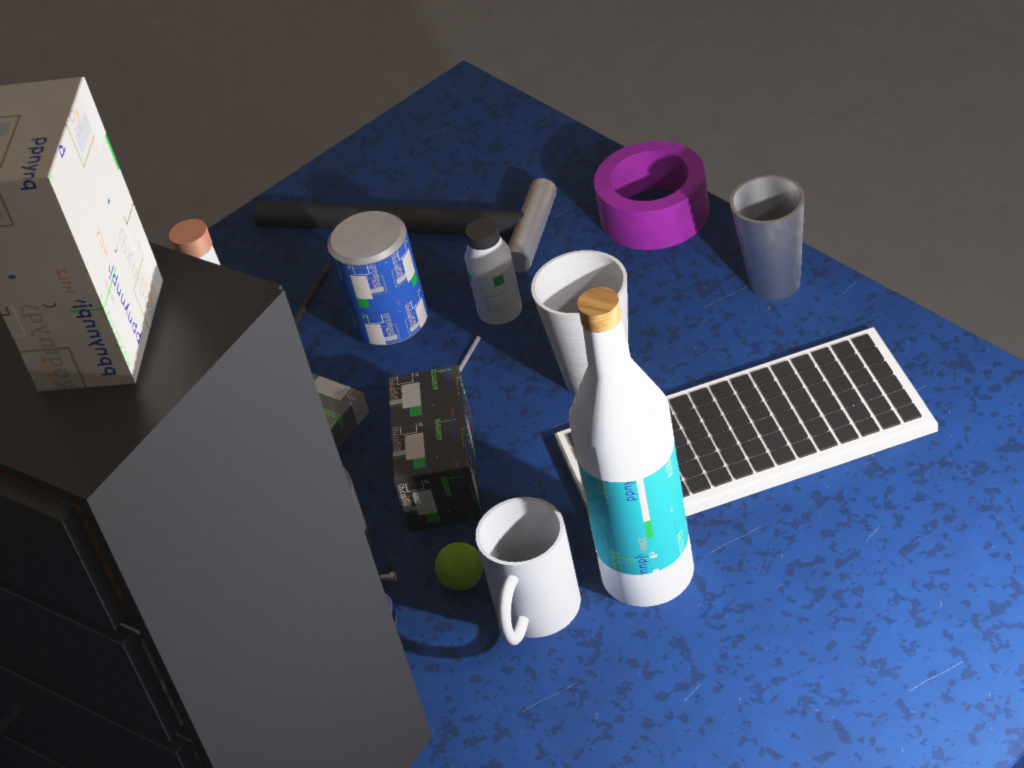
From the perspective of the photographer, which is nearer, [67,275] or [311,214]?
[67,275]

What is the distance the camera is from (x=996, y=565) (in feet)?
5.122

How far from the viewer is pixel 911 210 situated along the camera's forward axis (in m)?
3.022

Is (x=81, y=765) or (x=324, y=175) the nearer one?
(x=81, y=765)

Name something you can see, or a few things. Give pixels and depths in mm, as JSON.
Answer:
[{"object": "can", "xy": [378, 277], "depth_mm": 1799}, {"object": "mug", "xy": [534, 583], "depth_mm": 1540}]

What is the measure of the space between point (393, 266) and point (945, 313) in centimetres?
128.4

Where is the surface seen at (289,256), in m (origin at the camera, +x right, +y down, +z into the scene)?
(-0.223, -0.128, 1.981)

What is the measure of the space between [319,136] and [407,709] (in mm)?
2053

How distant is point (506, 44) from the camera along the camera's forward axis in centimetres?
351.4

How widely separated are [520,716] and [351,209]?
642 millimetres

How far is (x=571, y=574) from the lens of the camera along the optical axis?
61.84 inches

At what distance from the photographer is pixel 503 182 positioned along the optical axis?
2.008 meters

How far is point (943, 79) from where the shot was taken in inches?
127.44

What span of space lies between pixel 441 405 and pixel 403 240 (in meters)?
0.187

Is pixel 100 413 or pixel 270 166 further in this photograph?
pixel 270 166

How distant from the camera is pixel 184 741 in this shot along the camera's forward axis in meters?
1.282

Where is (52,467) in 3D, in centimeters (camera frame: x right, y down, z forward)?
(-26.3, 4.8, 113.1)

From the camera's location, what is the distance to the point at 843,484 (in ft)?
5.404
